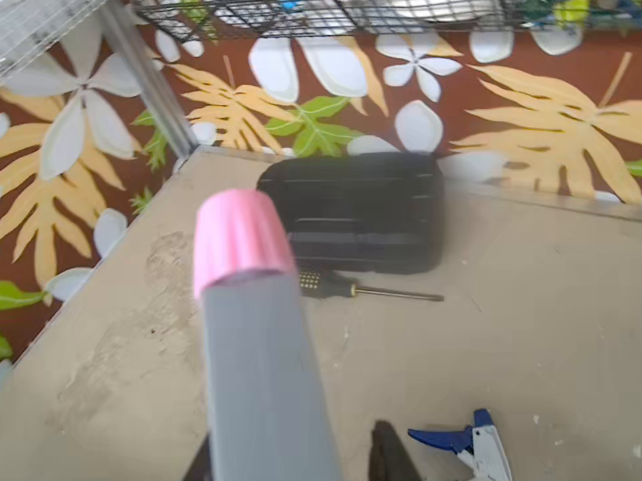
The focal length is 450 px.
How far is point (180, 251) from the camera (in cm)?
67.7
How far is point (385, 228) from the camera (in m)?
0.493
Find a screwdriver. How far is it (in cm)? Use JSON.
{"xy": [320, 282], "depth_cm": 53.1}
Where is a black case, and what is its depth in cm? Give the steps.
Location: (359, 207)
Endpoints: (350, 157), (350, 270)
Size in pixels = 270 - 157 = 113 px
True size ≈ 13.8 cm
Distance = focal length × true size / size in pixels = 450 × 13.8 / 113 = 55.0 cm
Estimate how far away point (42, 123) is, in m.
0.670
